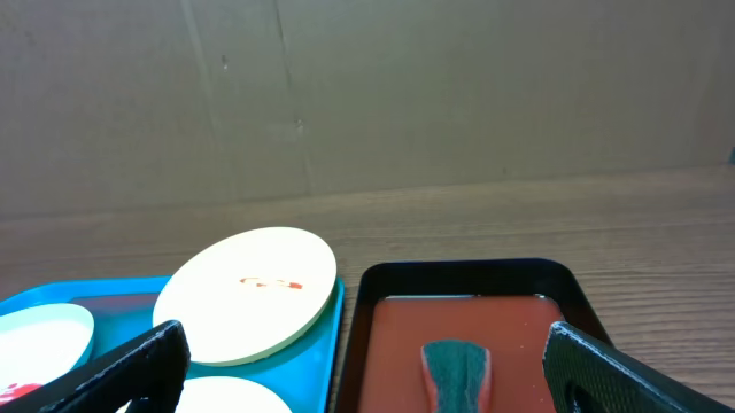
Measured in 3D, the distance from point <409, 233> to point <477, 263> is 0.15 m.
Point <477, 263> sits 0.35 m from the camera.
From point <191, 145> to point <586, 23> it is 0.64 m.
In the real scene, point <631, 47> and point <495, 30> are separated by 0.19 m, point to point.
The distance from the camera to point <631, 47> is 0.52 m.
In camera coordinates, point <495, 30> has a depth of 0.53 m.
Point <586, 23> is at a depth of 0.51 m.
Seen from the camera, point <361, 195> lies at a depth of 0.63 m.
